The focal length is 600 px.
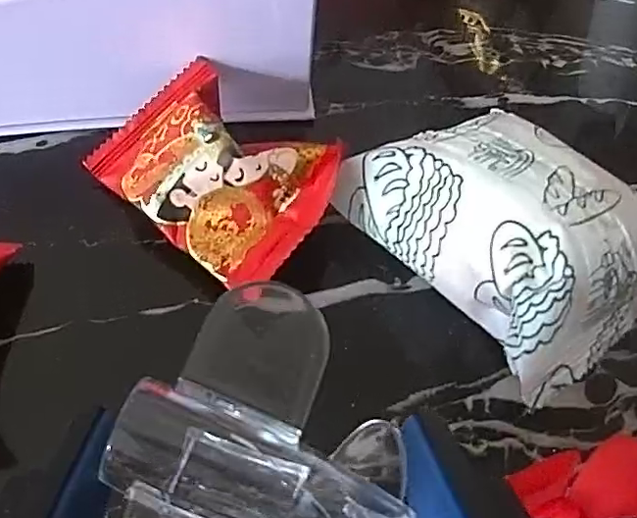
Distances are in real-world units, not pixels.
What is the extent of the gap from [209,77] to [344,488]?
0.457 ft

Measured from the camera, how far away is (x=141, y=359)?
0.160m

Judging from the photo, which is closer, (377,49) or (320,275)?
(320,275)

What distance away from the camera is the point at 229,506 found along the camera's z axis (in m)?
0.100

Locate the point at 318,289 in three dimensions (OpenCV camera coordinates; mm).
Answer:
(0, 9, 178)

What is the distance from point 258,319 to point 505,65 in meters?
0.196

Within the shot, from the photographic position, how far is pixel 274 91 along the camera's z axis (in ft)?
0.687

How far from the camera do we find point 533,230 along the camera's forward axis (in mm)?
138

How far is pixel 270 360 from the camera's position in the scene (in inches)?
4.50

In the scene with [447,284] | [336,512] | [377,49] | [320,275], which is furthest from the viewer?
[377,49]

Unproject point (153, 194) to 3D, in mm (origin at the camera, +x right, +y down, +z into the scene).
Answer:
(-49, -19, 173)

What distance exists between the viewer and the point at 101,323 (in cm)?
16.5

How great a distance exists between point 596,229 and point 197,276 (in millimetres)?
113

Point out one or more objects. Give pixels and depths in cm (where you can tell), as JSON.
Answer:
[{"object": "clear plastic clip", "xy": [241, 472]}, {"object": "open white cardboard box", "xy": [45, 60], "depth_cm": 18.4}]

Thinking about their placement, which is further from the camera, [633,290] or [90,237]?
[90,237]

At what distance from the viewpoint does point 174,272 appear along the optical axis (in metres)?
0.177

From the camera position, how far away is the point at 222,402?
107 millimetres

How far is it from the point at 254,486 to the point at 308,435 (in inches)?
2.00
